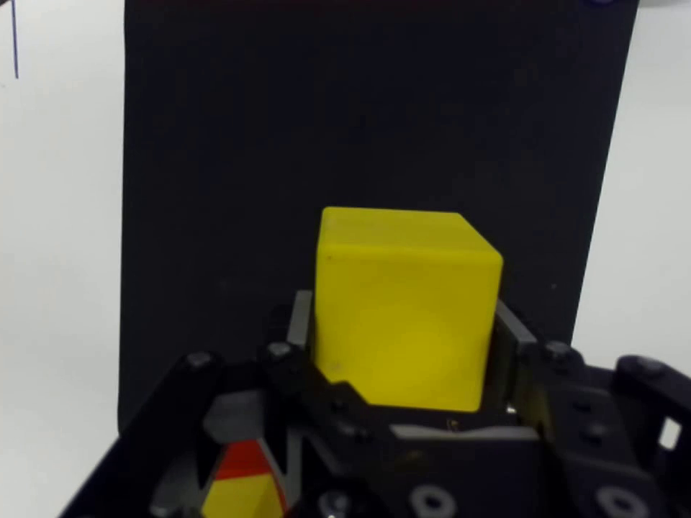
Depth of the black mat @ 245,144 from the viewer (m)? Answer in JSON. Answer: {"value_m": 0.390}
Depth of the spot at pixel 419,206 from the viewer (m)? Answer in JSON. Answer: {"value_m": 0.383}
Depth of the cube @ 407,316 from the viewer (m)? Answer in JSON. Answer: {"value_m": 0.148}
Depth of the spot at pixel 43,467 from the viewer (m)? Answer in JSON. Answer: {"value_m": 0.462}
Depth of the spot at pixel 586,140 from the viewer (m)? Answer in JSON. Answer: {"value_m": 0.364}
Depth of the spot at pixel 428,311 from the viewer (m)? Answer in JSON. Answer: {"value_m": 0.148}
